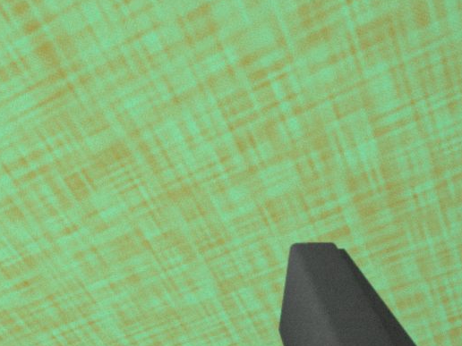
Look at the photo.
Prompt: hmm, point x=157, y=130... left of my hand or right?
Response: Right

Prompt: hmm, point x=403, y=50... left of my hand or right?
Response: Right

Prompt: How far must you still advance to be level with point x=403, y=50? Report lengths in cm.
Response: About 18.5 cm

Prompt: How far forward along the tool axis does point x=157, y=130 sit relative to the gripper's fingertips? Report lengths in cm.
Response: About 18.9 cm

